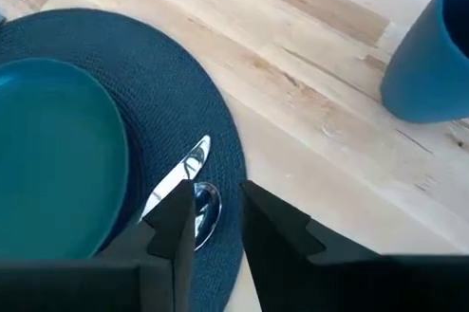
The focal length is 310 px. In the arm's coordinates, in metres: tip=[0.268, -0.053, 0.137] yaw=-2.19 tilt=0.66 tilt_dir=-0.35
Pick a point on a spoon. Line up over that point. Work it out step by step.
Spoon: pixel (203, 203)
Where the gripper would land: (238, 214)
Error right in the picture ≈ -0.023 m
Error up in the picture ≈ 0.007 m
Picture right, in the arm's axes = (cos(yaw), sin(yaw)) = (cos(-2.19), sin(-2.19)) = (-0.580, -0.814)
Picture up, in the arm's axes = (-sin(yaw), cos(yaw)) = (0.814, -0.580)
Move = error right × picture right + error up × picture up = -0.023 × (-0.580, -0.814) + 0.007 × (0.814, -0.580) = (0.019, 0.015) m
Goal = tip + move = (0.268, -0.053) + (0.019, 0.015) = (0.287, -0.038) m
Distance to move = √(0.019² + 0.015²) = 0.024 m
Lined up to begin with (within 0.02 m)? 0.024 ≥ 0.02, so no
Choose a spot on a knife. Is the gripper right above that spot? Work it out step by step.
Knife: pixel (177, 172)
Where the gripper would land: (238, 214)
Error right in the picture ≈ -0.050 m
Error up in the picture ≈ 0.036 m
Picture right, in the arm's axes = (cos(yaw), sin(yaw)) = (cos(-2.19), sin(-2.19)) = (-0.580, -0.814)
Picture up, in the arm's axes = (-sin(yaw), cos(yaw)) = (0.814, -0.580)
Move = error right × picture right + error up × picture up = -0.050 × (-0.580, -0.814) + 0.036 × (0.814, -0.580) = (0.058, 0.020) m
Goal = tip + move = (0.268, -0.053) + (0.058, 0.020) = (0.326, -0.033) m
Distance to move = √(0.058² + 0.020²) = 0.061 m
Lined up (within 0.02 m)? 0.061 ≥ 0.02, so no
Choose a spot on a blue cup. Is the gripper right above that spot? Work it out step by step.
Blue cup: pixel (448, 51)
Where the gripper would land: (238, 214)
Error right in the picture ≈ 0.111 m
Error up in the picture ≈ 0.075 m
Picture right, in the arm's axes = (cos(yaw), sin(yaw)) = (cos(-2.19), sin(-2.19)) = (-0.580, -0.814)
Picture up, in the arm's axes = (-sin(yaw), cos(yaw)) = (0.814, -0.580)
Move = error right × picture right + error up × picture up = 0.111 × (-0.580, -0.814) + 0.075 × (0.814, -0.580) = (-0.003, -0.134) m
Goal = tip + move = (0.268, -0.053) + (-0.003, -0.134) = (0.265, -0.187) m
Distance to move = √((-0.003)² + (-0.134)²) = 0.134 m
Lined up (within 0.02 m)? 0.134 ≥ 0.02, so no
